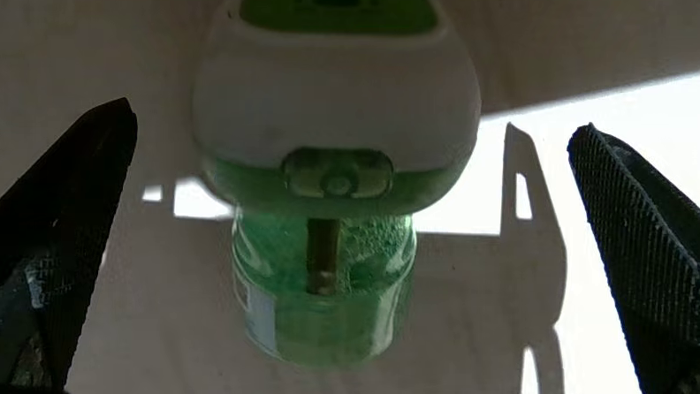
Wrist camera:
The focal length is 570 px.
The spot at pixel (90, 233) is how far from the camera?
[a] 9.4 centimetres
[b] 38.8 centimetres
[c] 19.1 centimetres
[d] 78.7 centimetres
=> [a] 9.4 centimetres
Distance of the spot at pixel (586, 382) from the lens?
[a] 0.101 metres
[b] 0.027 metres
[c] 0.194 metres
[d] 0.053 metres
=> [c] 0.194 metres
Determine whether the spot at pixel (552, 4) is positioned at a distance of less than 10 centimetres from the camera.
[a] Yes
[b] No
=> [b] No
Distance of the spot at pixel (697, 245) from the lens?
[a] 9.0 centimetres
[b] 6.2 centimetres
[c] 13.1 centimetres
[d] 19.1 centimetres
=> [a] 9.0 centimetres
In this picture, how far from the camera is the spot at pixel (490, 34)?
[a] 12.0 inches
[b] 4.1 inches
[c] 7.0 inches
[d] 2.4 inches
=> [c] 7.0 inches
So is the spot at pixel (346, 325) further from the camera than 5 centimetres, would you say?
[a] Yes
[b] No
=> [a] Yes
